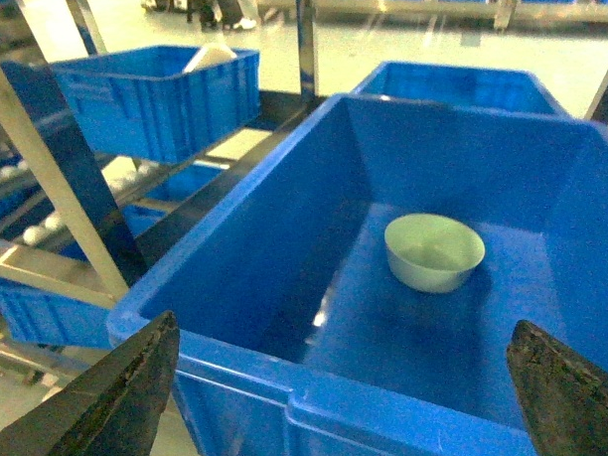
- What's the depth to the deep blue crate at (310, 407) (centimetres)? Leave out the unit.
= 17.3
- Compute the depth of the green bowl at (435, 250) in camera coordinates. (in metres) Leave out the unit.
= 0.546
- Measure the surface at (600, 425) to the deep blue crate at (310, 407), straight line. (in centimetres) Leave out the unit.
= 12.2
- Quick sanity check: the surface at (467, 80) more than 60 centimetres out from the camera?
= Yes
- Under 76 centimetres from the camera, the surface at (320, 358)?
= Yes
